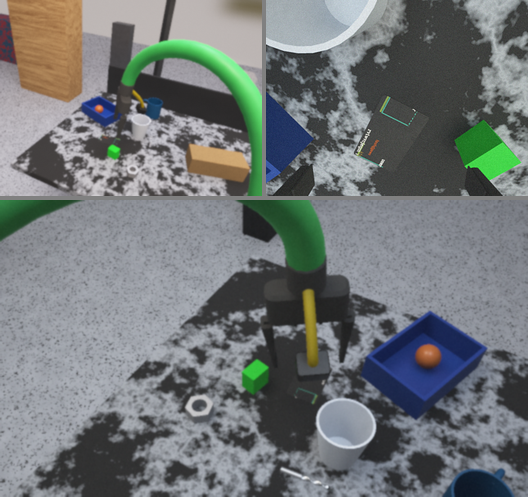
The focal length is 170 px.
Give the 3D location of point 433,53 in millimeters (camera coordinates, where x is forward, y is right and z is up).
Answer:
(151, 34, 40)

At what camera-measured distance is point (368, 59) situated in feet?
0.520

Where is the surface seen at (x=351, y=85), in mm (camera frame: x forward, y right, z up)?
(169, -46, 13)

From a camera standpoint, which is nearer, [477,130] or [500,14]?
[500,14]

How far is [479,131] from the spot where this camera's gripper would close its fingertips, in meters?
0.102

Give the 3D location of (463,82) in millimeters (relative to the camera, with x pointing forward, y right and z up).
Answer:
(158, 63, 14)

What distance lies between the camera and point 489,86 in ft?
0.515

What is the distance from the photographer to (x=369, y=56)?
0.158 m

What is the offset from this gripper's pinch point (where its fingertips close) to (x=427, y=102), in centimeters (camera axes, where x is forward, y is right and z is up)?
(6.3, 3.5, 4.4)

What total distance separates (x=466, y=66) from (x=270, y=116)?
7.80 inches

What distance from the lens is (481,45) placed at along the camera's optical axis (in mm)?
145

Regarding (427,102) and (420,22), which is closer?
(420,22)

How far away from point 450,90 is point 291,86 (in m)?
0.163

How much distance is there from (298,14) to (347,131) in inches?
4.82

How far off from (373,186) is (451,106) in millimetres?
142

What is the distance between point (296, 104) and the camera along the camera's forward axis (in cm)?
18.3

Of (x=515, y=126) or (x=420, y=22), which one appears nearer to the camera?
(x=420, y=22)

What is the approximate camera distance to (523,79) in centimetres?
15.2

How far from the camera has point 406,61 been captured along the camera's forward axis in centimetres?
15.6

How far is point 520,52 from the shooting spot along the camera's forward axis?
144 millimetres

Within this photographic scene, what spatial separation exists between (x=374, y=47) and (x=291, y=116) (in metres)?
0.124

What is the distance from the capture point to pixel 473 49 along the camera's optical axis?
0.482 ft

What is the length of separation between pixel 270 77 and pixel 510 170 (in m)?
0.280
